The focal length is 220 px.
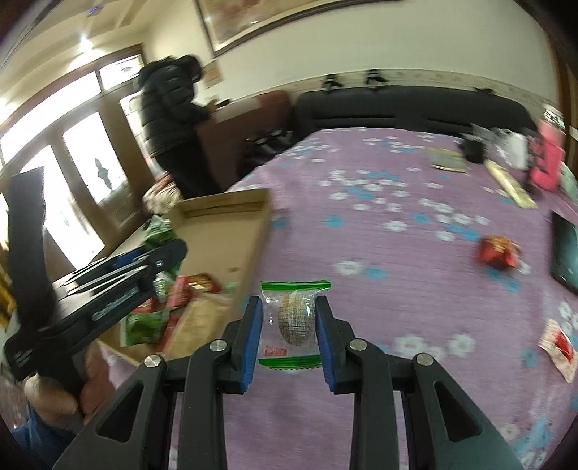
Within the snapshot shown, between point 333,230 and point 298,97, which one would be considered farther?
point 298,97

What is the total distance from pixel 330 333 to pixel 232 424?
0.139 meters

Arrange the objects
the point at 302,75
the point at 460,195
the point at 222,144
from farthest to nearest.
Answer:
the point at 302,75
the point at 222,144
the point at 460,195

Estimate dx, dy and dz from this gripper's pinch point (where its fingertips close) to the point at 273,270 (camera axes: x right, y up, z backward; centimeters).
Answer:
(-1.9, 0.5, -13.5)

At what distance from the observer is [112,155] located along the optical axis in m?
2.032

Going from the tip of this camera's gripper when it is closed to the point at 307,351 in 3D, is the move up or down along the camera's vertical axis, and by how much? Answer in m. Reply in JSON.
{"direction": "down", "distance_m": 0.020}

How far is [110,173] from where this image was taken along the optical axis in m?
2.068

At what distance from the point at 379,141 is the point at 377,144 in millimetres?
28

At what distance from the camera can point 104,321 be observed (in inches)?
3.31

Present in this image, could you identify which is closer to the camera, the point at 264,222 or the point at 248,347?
the point at 248,347

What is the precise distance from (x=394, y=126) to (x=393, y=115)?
3.01 inches

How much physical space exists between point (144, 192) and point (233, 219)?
2.955m

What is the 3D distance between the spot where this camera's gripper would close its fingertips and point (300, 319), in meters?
0.019

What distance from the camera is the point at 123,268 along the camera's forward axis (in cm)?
11.6

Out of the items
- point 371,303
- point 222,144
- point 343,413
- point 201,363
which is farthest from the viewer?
point 222,144

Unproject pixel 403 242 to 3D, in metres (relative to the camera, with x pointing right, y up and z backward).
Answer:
(0.138, 0.002, -0.243)

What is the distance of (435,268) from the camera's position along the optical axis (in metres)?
0.203

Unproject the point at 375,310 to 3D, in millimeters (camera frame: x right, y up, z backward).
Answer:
(82, -63, -192)

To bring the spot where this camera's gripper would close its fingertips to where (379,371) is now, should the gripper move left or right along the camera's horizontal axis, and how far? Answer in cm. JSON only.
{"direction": "right", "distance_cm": 2.9}

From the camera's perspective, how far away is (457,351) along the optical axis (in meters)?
0.133

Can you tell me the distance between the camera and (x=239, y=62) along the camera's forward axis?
1.624 metres

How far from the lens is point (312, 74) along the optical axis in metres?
1.430

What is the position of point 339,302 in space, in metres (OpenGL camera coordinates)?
(0.050, -0.057, -0.209)

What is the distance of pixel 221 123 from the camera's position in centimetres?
121.1

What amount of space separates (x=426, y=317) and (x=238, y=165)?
1.441 meters

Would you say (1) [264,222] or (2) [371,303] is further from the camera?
(1) [264,222]

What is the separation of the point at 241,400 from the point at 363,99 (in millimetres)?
1594
